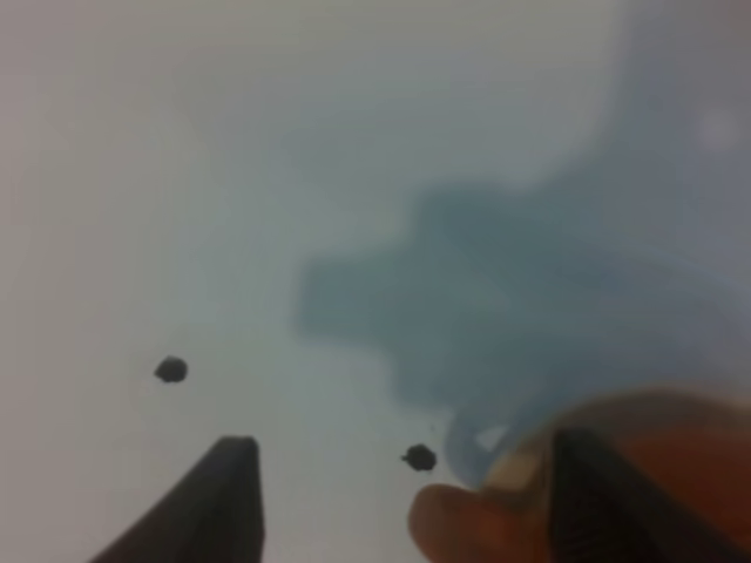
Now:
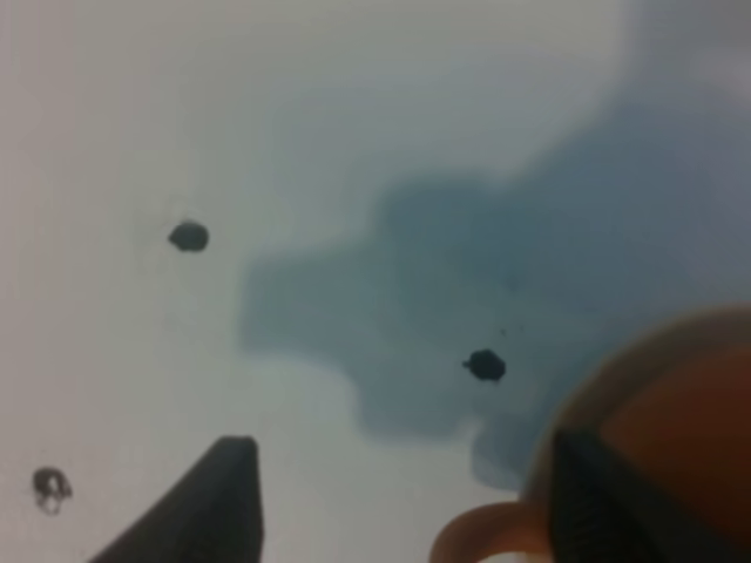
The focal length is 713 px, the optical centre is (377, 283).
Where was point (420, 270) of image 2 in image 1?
[362, 382]
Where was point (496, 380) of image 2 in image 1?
[430, 470]
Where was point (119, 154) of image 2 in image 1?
[115, 308]
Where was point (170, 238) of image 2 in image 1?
[158, 372]
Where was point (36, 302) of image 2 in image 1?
[51, 433]
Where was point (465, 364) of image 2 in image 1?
[403, 458]
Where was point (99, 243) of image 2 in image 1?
[100, 381]
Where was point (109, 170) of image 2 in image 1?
[108, 321]
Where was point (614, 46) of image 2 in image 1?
[497, 197]
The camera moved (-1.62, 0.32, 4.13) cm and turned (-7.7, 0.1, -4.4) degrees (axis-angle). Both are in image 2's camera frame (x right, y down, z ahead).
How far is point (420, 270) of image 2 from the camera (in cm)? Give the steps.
Match in image 1: (362, 382)
Lens distortion: small
With the camera's turn undone = (362, 382) rotated by (7.7, -0.1, 4.4) degrees = (357, 284)
Disparity in x = 357 - 420 = -63 px
Pixels from centre = 357 - 377 = -20 px
Depth = (focal length * move right - pixels from centre * move ahead) / disparity = (713 * (-1.62) - (-20) * 4.13) / (-63) = (-1155.06 - (-82.6)) / (-63) = -1072.46 / (-63) = 17.0 cm
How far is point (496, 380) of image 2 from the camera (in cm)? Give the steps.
Match in image 1: (430, 470)
Lens distortion: small
With the camera's turn undone = (430, 470) rotated by (7.7, -0.1, 4.4) degrees = (417, 374)
Disparity in x = 417 - 496 = -79 px
Pixels from centre = 417 - 377 = 40 px
Depth = (focal length * move right - pixels from centre * move ahead) / disparity = (713 * (-1.62) - 40 * 4.13) / (-79) = (-1155.06 - 165.2) / (-79) = -1320.26 / (-79) = 16.7 cm
